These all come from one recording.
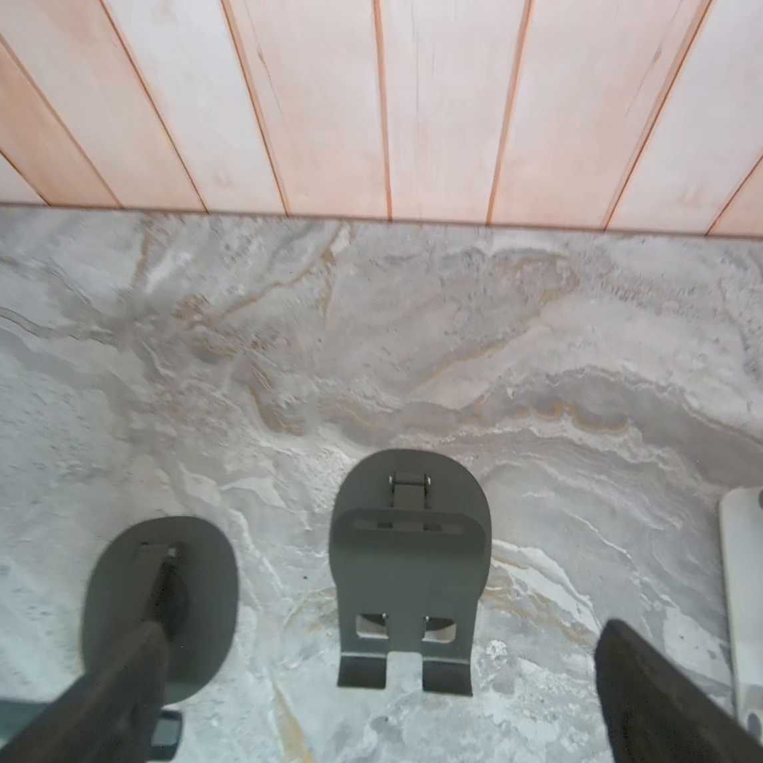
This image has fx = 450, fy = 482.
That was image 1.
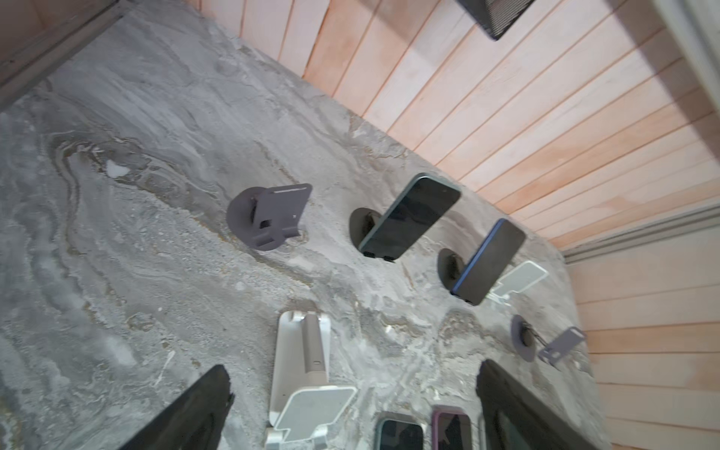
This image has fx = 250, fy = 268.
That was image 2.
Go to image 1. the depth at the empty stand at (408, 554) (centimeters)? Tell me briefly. Approximately 17.1 cm.
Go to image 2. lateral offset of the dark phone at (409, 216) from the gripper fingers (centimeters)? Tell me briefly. About 7.6 cm to the right.
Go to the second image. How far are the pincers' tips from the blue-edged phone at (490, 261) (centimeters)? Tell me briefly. Around 41.5 cm, I'd say.
